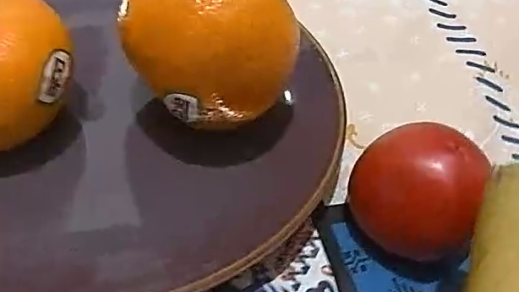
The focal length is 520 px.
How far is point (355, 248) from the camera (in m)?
0.179
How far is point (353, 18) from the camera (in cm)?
24.7
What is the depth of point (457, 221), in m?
0.157
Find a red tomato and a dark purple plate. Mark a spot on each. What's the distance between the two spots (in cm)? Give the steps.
Red tomato: at (417, 183), depth ≈ 15.7 cm
Dark purple plate: at (126, 209), depth ≈ 16.8 cm
Difference across the image ≈ 9.5 cm
Depth difference = 16.8 − 15.7 = 1.1 cm
Distance = √(difference across the image² + depth difference²) = √(9.5² + 1.1²) = 9.6 cm
